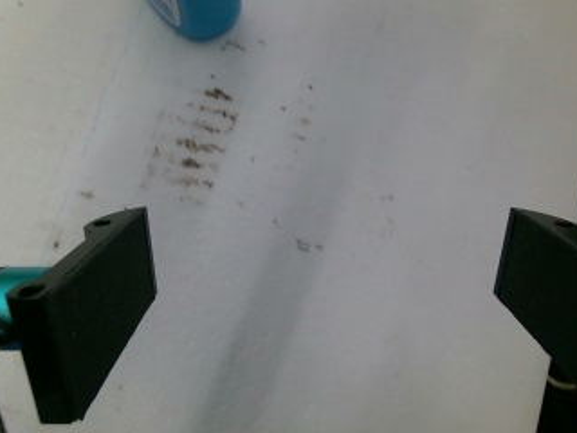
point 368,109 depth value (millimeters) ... 242
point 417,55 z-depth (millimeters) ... 249
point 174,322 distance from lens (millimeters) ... 215
